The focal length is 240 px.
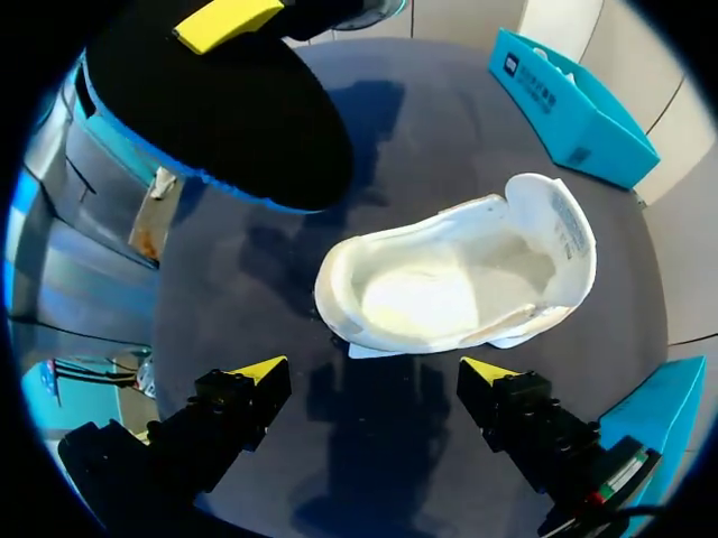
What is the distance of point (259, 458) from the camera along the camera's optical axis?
18.3 cm

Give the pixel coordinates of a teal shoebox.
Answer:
(572,102)

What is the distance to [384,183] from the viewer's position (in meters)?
0.270

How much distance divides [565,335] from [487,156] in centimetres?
26.4

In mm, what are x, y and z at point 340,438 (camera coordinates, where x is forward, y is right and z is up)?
(193, -34, -163)

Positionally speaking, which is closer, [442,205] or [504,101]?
[442,205]

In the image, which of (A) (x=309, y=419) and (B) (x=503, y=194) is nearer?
(A) (x=309, y=419)

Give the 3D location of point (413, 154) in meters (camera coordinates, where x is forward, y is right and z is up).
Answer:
(0.282, 0.052, 0.162)

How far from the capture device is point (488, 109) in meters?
0.318

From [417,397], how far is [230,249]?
271 mm

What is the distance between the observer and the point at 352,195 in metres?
0.266

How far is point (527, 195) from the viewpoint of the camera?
10.1cm

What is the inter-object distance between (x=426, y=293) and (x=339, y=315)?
9.2cm

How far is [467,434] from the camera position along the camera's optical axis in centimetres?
18.9

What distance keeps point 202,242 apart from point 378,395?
29.2 centimetres

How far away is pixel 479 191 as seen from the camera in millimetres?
264

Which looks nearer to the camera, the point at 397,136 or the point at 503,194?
the point at 503,194

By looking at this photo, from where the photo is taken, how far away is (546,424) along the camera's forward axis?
0.150 feet

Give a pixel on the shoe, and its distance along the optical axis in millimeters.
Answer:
(448,286), 186 millimeters
